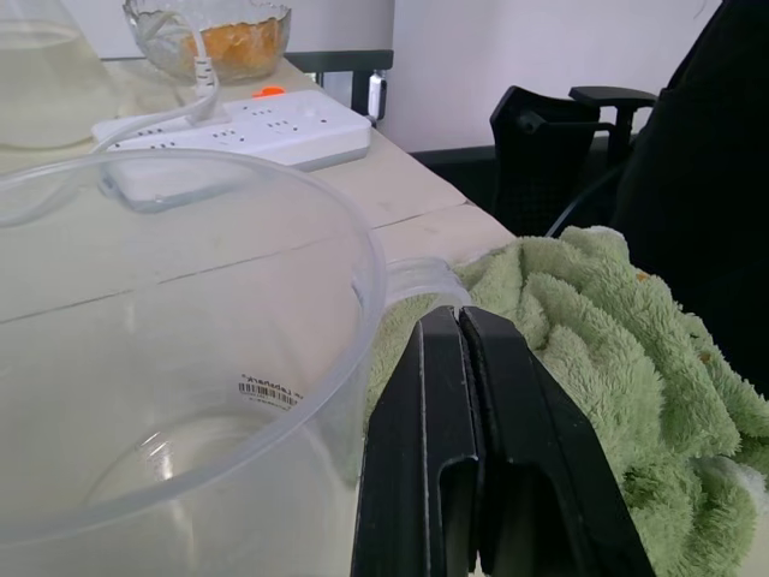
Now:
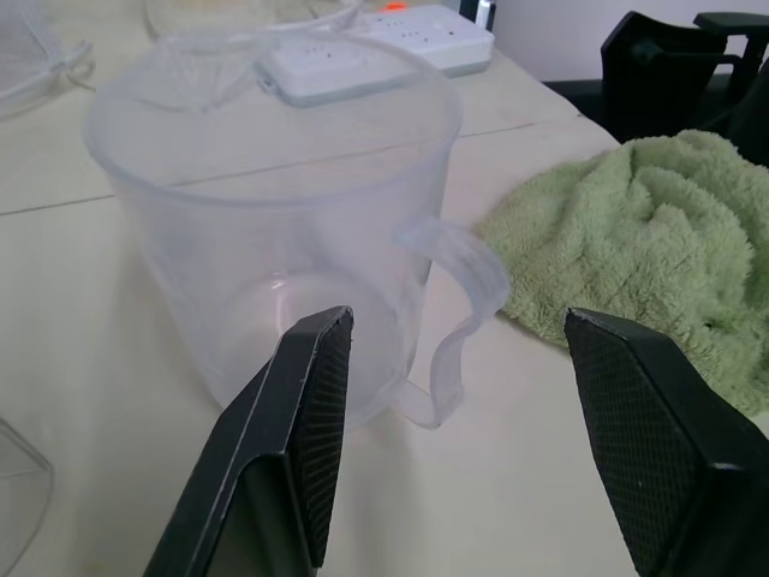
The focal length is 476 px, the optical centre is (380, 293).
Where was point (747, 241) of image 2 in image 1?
[655, 370]
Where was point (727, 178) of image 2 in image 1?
[623, 294]
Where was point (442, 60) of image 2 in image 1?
[316, 150]
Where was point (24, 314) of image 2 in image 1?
out of view
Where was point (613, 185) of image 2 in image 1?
[501, 302]
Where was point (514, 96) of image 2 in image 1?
[397, 185]
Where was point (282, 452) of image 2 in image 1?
on the gripper
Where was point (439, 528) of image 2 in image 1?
out of view
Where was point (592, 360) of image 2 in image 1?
on the gripper
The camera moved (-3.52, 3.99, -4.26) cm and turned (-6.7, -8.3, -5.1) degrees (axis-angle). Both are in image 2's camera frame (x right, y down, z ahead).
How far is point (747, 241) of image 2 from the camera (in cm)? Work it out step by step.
In image 1: (655, 370)
Lens distortion: small
With the camera's turn undone = (655, 370) rotated by (6.7, 8.3, 5.1) degrees = (744, 348)
Disparity in y = 348 − 241 = 107 px
Pixels from centre = 348 − 293 = 55 px
Depth = (focal length × move down − pixels from centre × move ahead) ÷ disparity = (476 × 3.99 − 55 × (-4.26)) ÷ 107 = (1899.24 − (-234.3)) ÷ 107 = 2133.54 ÷ 107 = 19.9 cm
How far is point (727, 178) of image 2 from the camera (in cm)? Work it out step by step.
In image 1: (623, 294)
Lens distortion: small
With the camera's turn undone = (623, 294) rotated by (6.7, 8.3, 5.1) degrees = (720, 263)
Disparity in y = 263 − 178 = 85 px
Pixels from centre = 263 − 293 = -30 px
Depth = (focal length × move down − pixels from centre × move ahead) ÷ disparity = (476 × 3.99 − (-30) × (-4.26)) ÷ 85 = (1899.24 − 127.8) ÷ 85 = 1771.44 ÷ 85 = 20.8 cm
